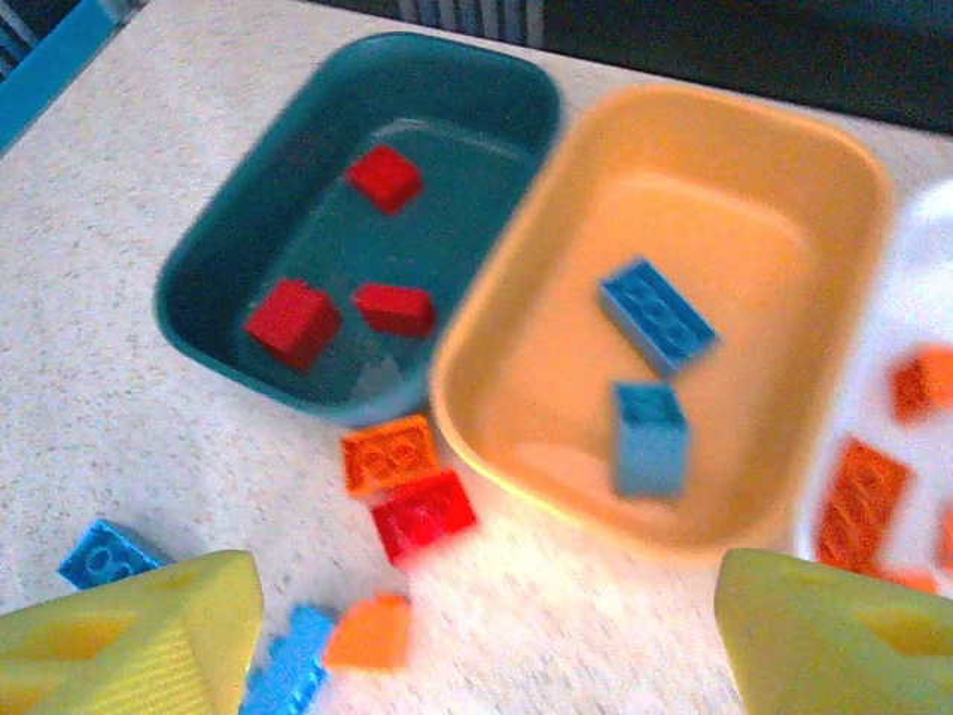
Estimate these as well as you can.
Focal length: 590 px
Looking at this photo, which direction (right or left) should the gripper shift to avoid the white tray seen at [916, 268]?
left
To reach the yellow-orange tray seen at [745, 224], which way would the dark teal tray seen at [507, 105] need to slide across the image, right or left?
right
If the dark teal tray seen at [507, 105] is your reference, is the white tray seen at [916, 268] up or down in this image?
down
On screen, must the dark teal tray seen at [507, 105] move down or up to reach the yellow-orange tray seen at [745, 224]?
down
